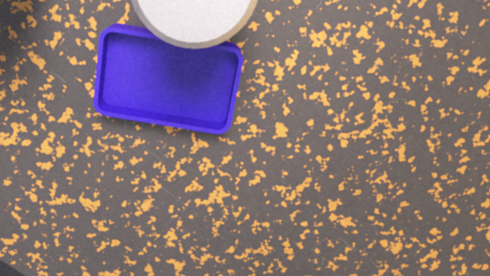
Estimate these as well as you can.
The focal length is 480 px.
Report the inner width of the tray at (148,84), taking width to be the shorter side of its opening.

6 cm

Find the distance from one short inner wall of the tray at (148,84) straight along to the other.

10 cm

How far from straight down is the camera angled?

22°

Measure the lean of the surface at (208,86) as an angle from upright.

90°

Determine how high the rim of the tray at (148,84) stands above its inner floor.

2 cm

